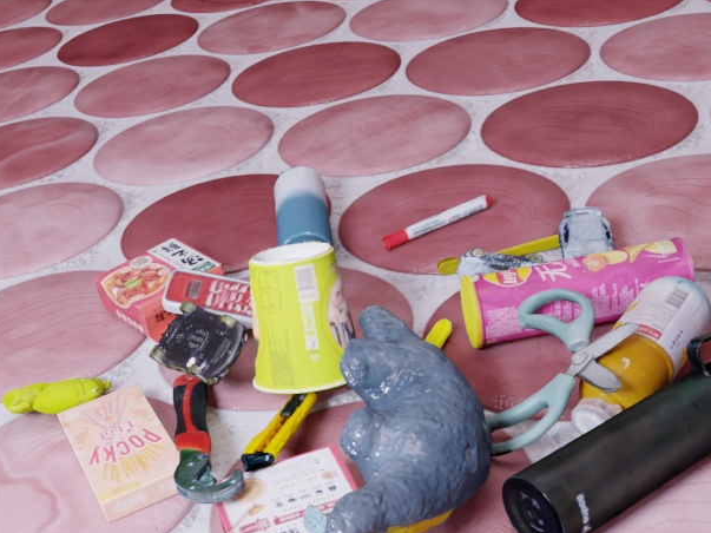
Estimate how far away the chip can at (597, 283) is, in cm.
104.0
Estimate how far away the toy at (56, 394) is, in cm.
108.1
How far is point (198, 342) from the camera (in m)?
1.049
